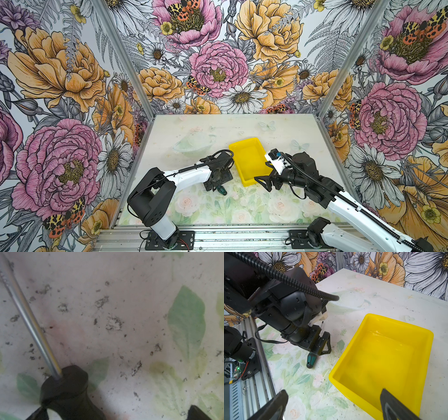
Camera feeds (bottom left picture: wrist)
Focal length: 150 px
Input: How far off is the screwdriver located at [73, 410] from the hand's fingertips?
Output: About 0.029 meters.
